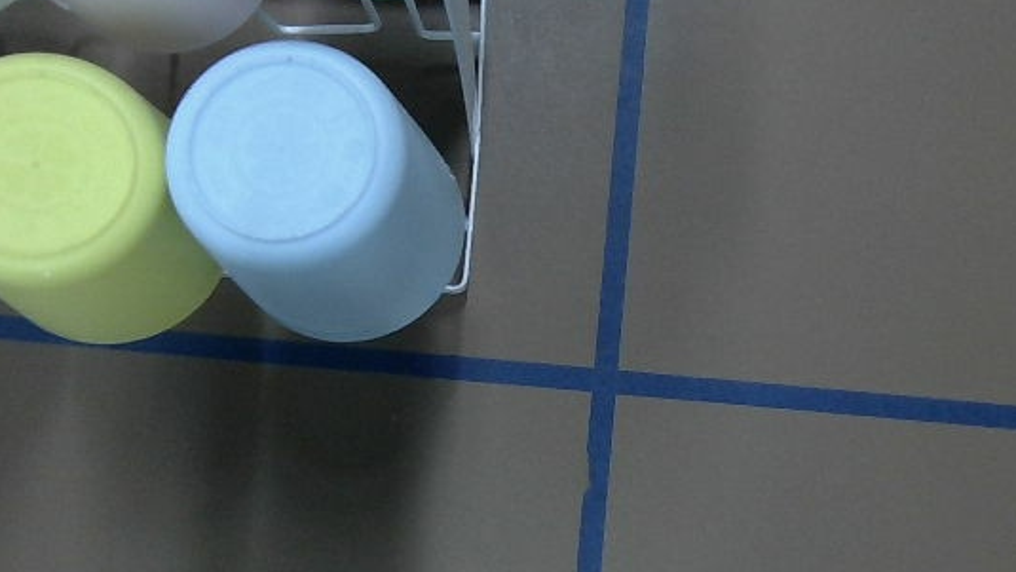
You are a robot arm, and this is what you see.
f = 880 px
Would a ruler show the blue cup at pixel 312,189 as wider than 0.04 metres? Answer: Yes.
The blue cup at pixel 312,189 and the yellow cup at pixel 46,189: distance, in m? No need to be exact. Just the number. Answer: 0.06
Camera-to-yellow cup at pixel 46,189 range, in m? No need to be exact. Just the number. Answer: 0.21
